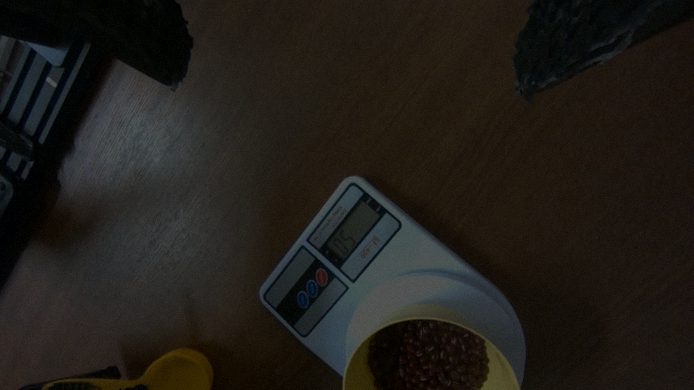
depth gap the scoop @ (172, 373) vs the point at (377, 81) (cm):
5.1
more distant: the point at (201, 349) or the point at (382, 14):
point at (201, 349)
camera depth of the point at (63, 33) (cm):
32.0
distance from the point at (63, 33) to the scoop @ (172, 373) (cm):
33.9
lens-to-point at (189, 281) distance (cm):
36.2
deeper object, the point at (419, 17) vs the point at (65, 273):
point at (65, 273)
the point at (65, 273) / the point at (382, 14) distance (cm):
43.3
